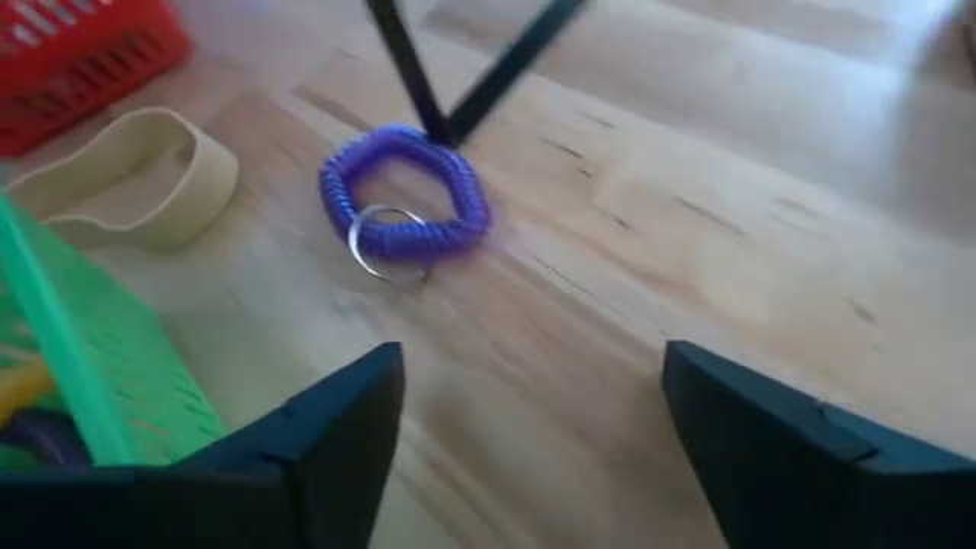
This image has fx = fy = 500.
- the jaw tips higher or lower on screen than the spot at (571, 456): higher
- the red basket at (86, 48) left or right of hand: left
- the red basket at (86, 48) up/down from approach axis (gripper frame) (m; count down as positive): -0.07
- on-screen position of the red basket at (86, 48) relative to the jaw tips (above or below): above
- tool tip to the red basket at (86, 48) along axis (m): 0.10
